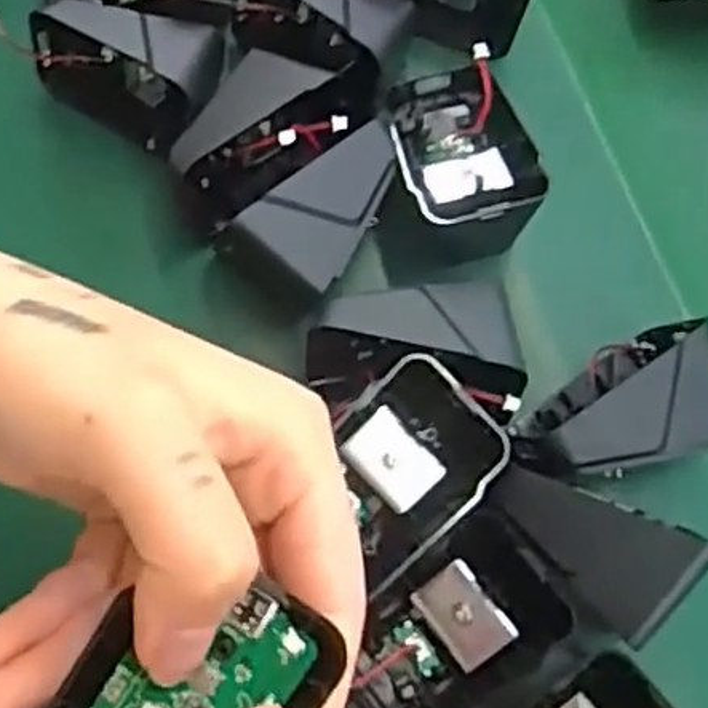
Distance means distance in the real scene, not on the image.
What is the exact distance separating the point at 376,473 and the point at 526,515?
0.148 ft

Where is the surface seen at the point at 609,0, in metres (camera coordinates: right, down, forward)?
(0.104, -0.146, 0.389)

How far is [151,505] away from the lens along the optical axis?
17.2 centimetres

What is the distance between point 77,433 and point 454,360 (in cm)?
14.3

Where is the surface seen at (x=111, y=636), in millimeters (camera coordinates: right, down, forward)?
(-47, 54, 184)

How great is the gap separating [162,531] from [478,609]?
15.0 centimetres

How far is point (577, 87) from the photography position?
377 mm

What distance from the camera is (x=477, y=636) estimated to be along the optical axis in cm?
29.3

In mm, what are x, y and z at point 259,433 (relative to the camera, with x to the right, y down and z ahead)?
(-21, 17, 208)

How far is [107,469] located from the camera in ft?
0.570

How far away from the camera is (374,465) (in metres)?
0.289

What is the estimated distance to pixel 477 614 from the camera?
0.295 meters

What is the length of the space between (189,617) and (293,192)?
163 mm

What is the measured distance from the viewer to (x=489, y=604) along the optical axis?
296mm

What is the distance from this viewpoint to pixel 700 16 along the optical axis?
15.35 inches

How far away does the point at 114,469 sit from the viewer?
0.173 metres

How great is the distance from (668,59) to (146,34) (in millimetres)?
210

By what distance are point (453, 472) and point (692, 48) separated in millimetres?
218
